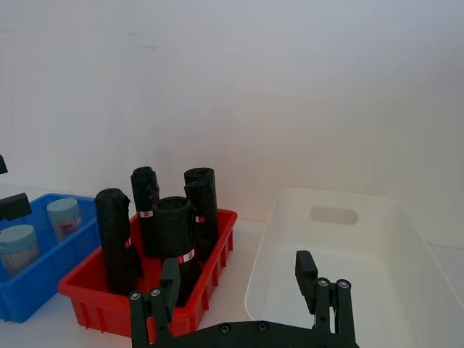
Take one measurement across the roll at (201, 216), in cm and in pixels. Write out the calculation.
True span ≈ 15.5 cm
Endpoints: (198, 168), (205, 261)
Span in the image = √((205 − 198)² + (261 − 168)²) = 93 px
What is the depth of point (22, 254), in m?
0.437
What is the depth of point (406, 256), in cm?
38.5
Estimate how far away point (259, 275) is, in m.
0.345
